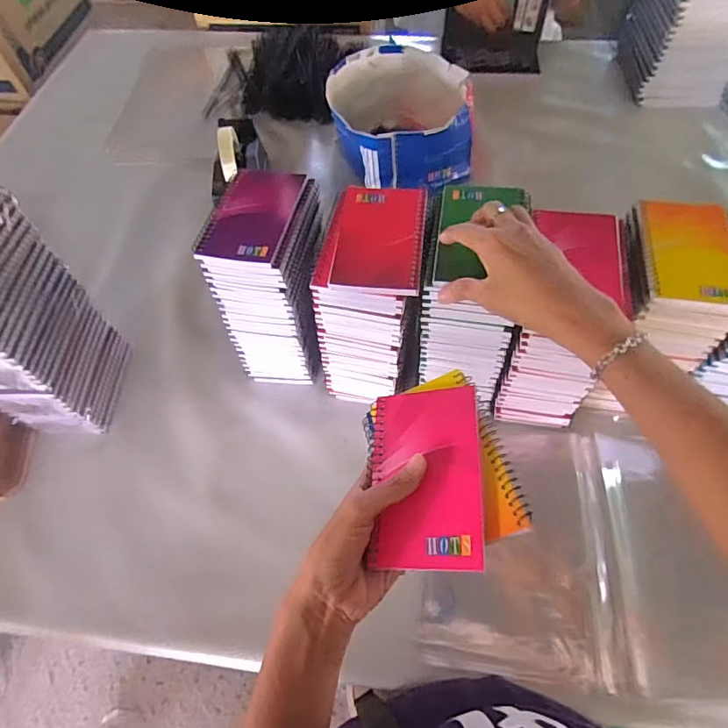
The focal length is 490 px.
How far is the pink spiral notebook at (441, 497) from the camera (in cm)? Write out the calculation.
Edge pixels: (426, 391), (426, 570)
True size ~ 13.0 cm
Apparent size = 570 - 391 = 179 px
Depth = focal length * true size / apparent size = 490 * 13.0 / 179 = 35.6 cm
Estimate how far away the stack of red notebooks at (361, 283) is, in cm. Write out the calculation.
Edge pixels: (383, 189), (365, 408)
True size ~ 25.4 cm
Apparent size = sqrt((383 - 365)**2 + (408 - 189)**2) = 220 px
Depth = focal length * true size / apparent size = 490 * 25.4 / 220 = 56.6 cm
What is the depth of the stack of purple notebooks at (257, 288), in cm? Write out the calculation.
Edge pixels: (259, 171), (256, 380)
True size ~ 25.1 cm
Apparent size = sqrt((259 - 256)**2 + (380 - 171)**2) = 209 px
Depth = focal length * true size / apparent size = 490 * 25.1 / 209 = 58.8 cm
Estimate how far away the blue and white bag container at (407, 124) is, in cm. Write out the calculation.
Edge pixels: (392, 42), (392, 188)
True size ~ 24.7 cm
Apparent size = 188 - 42 = 146 px
Depth = focal length * true size / apparent size = 490 * 24.7 / 146 = 82.9 cm
